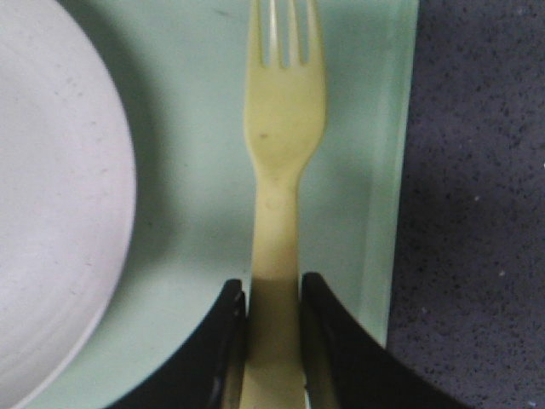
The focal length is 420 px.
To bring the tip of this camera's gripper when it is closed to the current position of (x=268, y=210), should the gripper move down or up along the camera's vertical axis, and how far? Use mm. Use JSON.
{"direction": "up", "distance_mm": 27}

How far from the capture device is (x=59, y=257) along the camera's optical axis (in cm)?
17.7

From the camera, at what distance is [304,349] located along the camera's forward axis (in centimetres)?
10.8

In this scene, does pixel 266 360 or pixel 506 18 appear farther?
pixel 506 18

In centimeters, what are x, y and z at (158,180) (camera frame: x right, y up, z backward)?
(-4.8, 0.6, -18.1)

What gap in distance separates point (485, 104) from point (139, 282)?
6.77 inches

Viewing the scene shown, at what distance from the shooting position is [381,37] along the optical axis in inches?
7.27

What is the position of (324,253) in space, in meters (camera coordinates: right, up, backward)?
(0.024, -0.026, -0.183)

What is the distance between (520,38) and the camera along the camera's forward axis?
19.1 centimetres

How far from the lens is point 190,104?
18.1 centimetres

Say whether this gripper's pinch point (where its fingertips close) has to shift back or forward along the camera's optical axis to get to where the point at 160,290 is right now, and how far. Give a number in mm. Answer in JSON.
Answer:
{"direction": "forward", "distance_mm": 64}

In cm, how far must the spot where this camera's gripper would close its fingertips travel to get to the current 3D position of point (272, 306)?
1.0

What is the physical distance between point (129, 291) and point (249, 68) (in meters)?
0.110

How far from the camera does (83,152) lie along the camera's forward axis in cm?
17.8

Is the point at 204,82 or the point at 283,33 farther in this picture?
the point at 204,82

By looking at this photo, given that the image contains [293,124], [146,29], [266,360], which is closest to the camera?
[266,360]

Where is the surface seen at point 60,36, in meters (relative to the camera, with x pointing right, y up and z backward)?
(-0.084, 0.064, -0.170)

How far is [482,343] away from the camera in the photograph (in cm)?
18.9

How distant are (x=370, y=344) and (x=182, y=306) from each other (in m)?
0.118

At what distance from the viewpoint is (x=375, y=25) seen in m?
0.185

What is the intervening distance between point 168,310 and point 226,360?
113 mm

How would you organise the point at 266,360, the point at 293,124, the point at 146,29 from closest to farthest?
the point at 266,360 → the point at 293,124 → the point at 146,29

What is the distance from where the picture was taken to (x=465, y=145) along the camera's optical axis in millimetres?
189

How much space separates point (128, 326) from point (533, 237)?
0.183m

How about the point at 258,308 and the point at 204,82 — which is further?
the point at 204,82

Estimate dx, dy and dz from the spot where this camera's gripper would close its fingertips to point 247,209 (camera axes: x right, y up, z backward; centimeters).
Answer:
(-1.3, 2.6, -6.5)
